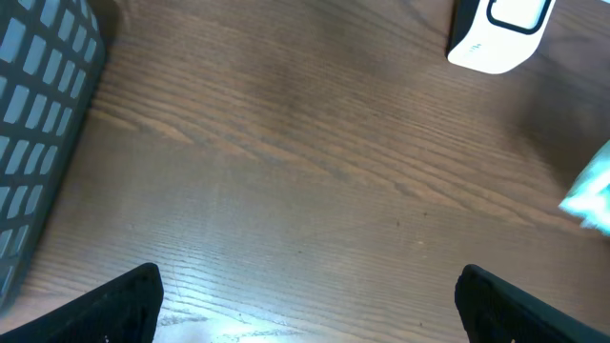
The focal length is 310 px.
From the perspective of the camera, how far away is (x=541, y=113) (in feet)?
1.40

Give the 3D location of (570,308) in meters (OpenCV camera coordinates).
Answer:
(0.358, 0.185, 0.416)

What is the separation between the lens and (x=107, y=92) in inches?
13.08

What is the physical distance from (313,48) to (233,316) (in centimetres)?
32.5

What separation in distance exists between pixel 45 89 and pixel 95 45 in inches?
3.21

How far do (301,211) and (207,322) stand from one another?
160 millimetres

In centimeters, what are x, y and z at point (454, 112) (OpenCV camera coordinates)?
(19.2, -7.8, 40.2)

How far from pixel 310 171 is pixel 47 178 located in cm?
25.7

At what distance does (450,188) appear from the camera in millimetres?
396

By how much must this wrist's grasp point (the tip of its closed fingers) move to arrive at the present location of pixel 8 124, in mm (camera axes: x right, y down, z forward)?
(-200, -66, 111)

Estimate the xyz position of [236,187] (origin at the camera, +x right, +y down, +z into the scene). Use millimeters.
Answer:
(-79, 17, 351)

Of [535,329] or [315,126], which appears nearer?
[535,329]

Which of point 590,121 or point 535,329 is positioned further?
point 590,121

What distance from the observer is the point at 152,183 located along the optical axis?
335 mm

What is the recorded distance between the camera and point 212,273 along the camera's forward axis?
0.34 m

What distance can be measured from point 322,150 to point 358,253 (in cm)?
13.2

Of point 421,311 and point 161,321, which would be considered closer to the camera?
point 161,321

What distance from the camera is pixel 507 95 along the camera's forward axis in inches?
16.45

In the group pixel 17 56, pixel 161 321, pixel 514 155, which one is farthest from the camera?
pixel 514 155

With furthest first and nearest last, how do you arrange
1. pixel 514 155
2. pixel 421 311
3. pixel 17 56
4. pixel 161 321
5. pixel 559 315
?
pixel 514 155 > pixel 421 311 > pixel 161 321 > pixel 17 56 > pixel 559 315

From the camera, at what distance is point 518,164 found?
1.361 feet

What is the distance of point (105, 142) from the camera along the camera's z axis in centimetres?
32.9

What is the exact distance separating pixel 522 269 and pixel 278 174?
0.35m

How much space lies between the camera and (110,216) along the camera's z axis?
326mm

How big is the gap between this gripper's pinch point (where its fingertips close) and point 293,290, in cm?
27.9

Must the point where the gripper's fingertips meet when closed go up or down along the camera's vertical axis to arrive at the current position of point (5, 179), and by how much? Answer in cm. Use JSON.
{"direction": "up", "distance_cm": 2.8}

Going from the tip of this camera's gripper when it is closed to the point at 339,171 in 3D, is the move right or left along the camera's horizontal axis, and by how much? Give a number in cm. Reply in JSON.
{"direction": "right", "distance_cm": 4.0}
